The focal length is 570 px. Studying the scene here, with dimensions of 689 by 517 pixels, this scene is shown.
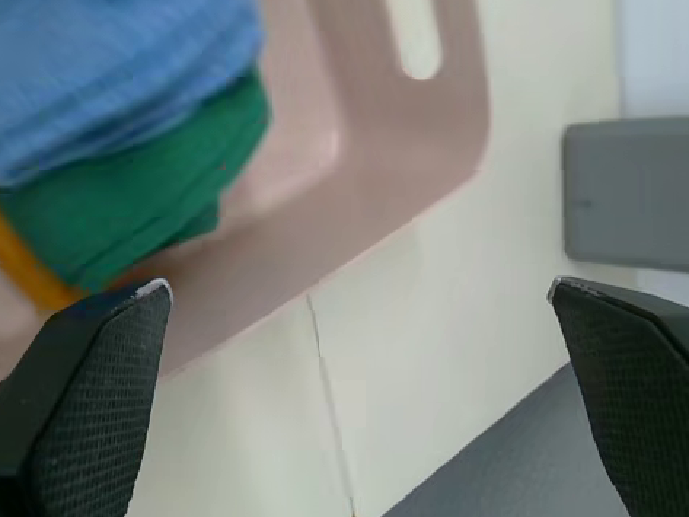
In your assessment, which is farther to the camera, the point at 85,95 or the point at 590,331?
the point at 85,95

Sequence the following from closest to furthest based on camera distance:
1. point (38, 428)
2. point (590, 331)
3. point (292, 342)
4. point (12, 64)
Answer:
point (38, 428), point (590, 331), point (12, 64), point (292, 342)

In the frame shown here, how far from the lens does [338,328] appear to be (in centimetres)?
34.7

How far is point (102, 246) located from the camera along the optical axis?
18.8 cm

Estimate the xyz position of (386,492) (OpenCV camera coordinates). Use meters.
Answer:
(0.029, 0.165, 0.407)

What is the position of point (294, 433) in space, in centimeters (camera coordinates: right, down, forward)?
(-3.0, 10.3, 33.8)

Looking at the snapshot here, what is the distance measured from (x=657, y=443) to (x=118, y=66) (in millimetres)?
163

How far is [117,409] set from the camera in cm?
7.5

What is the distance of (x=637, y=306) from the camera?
0.079 meters

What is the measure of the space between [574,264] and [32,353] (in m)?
0.541

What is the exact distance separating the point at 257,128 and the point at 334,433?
0.218 m

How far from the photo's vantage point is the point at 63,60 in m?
0.160

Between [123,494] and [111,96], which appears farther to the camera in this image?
[111,96]

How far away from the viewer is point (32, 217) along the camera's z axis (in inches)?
7.02

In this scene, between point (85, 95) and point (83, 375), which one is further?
point (85, 95)

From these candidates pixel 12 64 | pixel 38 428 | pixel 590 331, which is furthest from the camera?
pixel 12 64

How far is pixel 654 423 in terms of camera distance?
0.076 metres

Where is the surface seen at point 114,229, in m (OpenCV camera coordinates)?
(-0.077, -0.010, 0.187)

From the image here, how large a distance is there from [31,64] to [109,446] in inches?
5.16

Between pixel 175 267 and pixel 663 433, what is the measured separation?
8.33 inches

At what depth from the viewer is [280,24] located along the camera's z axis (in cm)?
28.5

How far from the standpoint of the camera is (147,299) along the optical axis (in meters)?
0.090

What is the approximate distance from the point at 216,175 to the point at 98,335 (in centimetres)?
14.3
